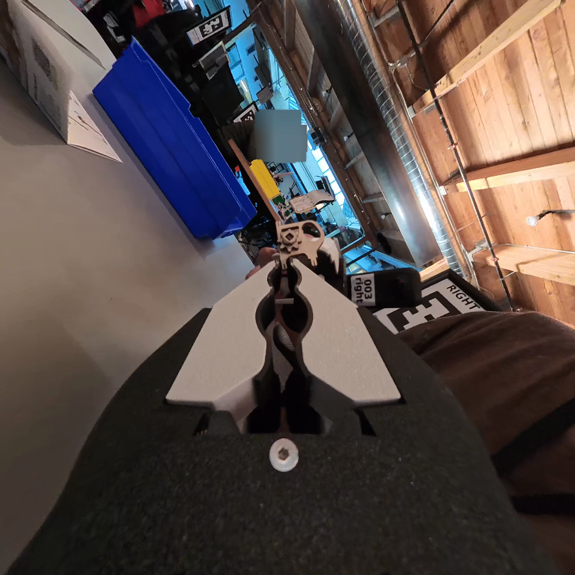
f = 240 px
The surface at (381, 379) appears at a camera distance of 0.07 meters.
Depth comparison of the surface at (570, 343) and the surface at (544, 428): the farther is the surface at (570, 343).
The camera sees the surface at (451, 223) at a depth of 3.53 meters.
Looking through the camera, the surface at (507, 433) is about 0.23 meters away.
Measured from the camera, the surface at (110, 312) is 0.20 meters away.
